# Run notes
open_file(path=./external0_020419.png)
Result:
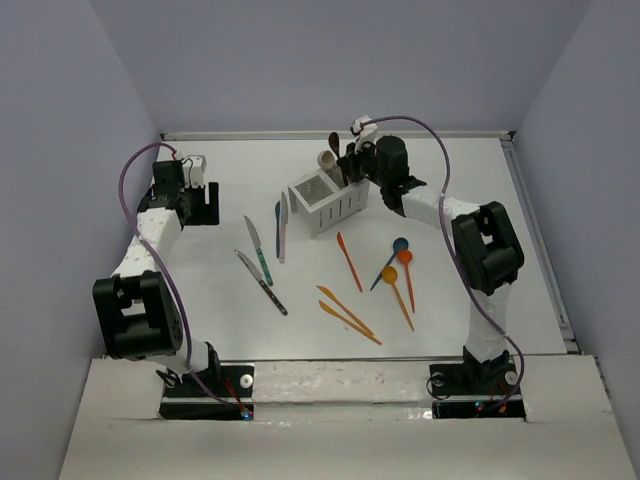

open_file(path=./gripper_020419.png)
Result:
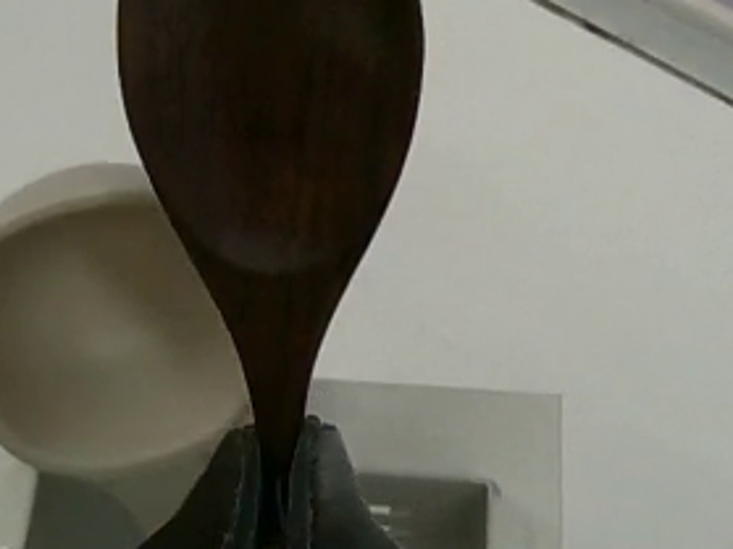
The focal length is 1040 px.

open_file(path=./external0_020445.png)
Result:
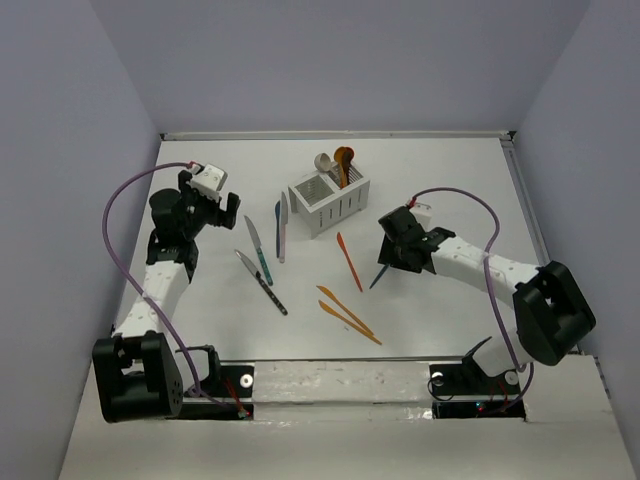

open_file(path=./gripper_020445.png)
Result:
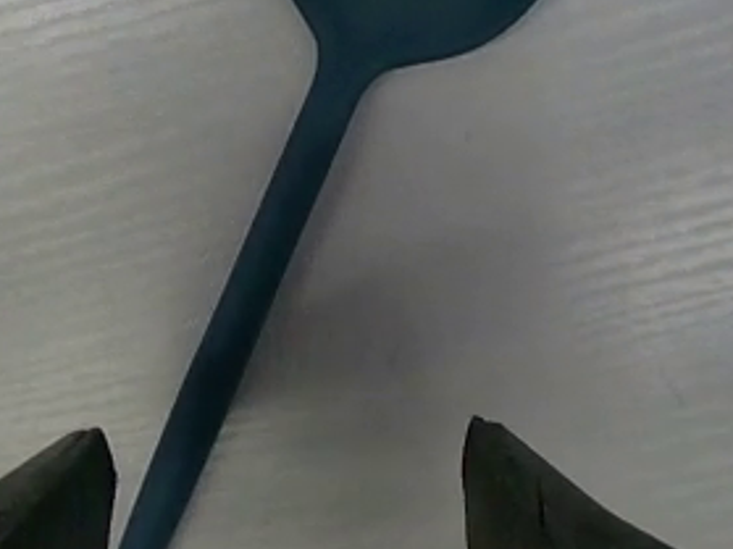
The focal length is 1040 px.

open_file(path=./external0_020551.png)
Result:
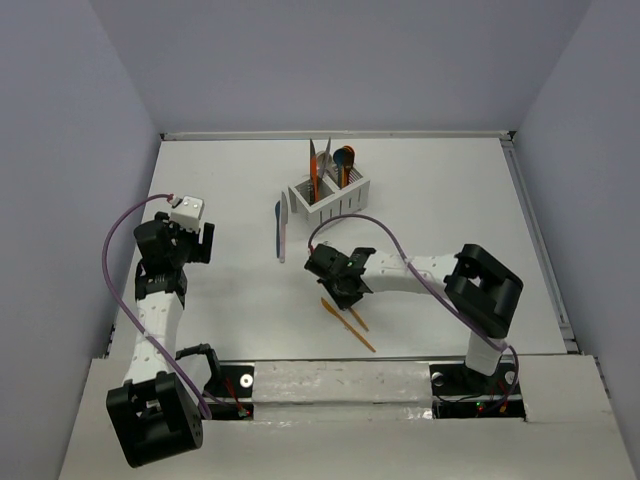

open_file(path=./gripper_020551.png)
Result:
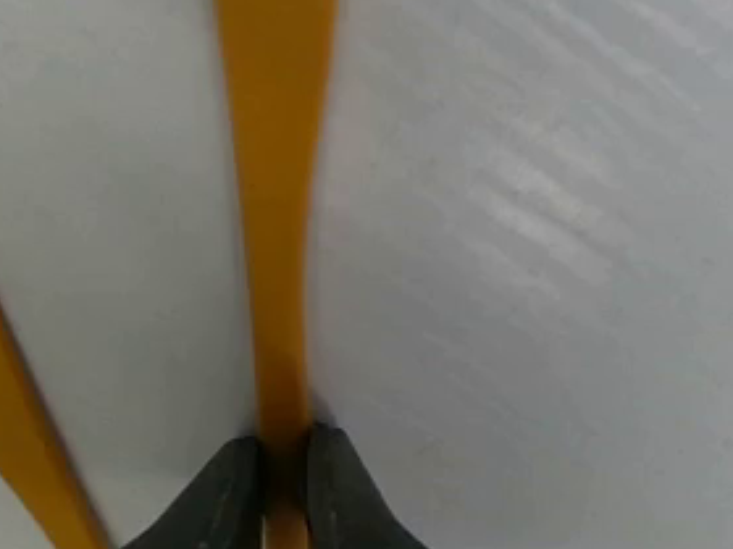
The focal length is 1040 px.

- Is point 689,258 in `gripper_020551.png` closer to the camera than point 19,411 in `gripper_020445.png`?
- yes
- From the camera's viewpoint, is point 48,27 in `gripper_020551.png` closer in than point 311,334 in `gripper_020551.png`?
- yes
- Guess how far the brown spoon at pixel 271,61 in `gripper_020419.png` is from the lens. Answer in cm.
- 10.9cm
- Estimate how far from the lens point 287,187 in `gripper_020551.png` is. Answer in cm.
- 12.6cm
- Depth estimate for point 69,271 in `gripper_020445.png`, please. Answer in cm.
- 16.7cm
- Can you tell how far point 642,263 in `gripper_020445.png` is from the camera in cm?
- 16.3cm
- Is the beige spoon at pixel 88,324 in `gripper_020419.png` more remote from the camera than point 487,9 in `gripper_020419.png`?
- no
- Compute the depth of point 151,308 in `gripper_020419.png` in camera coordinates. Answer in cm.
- 14.6cm
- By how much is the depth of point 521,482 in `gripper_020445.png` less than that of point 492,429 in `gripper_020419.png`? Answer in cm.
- 5.0cm
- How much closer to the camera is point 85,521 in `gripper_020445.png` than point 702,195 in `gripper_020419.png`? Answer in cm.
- 20.9cm
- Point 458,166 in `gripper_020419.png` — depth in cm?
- 34.6cm
